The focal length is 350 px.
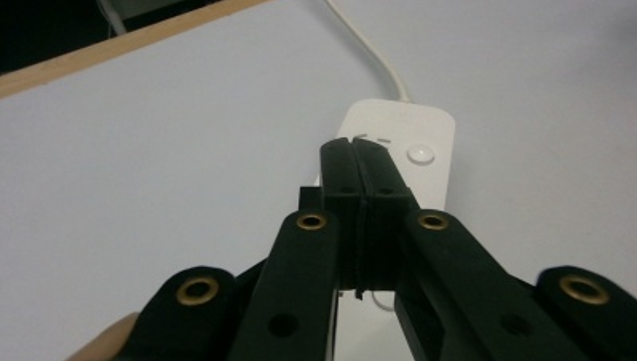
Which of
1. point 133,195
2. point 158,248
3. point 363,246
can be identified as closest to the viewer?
point 363,246

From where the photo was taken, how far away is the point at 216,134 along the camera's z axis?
10.65 inches

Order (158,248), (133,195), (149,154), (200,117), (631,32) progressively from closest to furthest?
(158,248)
(133,195)
(149,154)
(200,117)
(631,32)

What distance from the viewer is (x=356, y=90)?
29.7 cm

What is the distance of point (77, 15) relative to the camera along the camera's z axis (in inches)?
60.83

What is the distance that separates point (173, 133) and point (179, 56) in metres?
0.129

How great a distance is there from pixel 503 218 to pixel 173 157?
8.89 inches

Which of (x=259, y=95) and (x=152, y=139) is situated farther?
(x=259, y=95)

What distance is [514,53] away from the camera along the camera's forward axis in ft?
1.037

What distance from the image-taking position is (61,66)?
15.66 inches

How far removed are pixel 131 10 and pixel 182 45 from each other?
152.0cm

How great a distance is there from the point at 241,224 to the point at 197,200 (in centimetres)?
3.9

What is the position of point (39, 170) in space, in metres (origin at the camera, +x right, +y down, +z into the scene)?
(-0.207, -0.008, 0.260)

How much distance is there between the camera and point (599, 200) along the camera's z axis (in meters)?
0.202

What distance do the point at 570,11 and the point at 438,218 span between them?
41.6 centimetres

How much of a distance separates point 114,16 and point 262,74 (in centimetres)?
156.9

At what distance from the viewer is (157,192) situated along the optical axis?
234 millimetres

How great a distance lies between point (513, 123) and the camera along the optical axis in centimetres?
25.2

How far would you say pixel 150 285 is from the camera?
0.188m

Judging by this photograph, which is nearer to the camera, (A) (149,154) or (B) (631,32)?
(A) (149,154)

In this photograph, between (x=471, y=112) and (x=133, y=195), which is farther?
(x=471, y=112)

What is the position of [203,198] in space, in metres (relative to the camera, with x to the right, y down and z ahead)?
(-0.074, 0.012, 0.227)

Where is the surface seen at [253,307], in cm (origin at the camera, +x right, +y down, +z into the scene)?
(-1.0, 2.0, 5.5)
